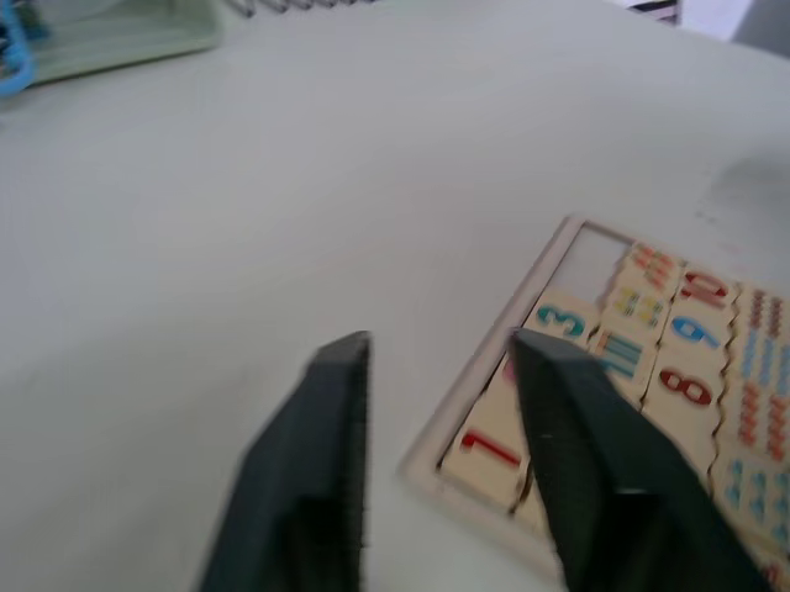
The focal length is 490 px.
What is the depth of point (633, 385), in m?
0.195
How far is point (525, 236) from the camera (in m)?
0.268
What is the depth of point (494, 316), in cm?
22.2
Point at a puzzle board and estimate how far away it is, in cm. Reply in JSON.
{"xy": [689, 342], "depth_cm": 21.7}
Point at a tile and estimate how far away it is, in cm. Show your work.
Pixel: (561, 315)
Edge pixels: (535, 306), (594, 326)
Apparent size = √((594 − 535)² + (326 − 306)²) = 62 px
Actual size ≈ 2.7 cm
Distance from the camera = focal length × actual size ÷ apparent size = 490 × 2.7 ÷ 62 = 21.3 cm
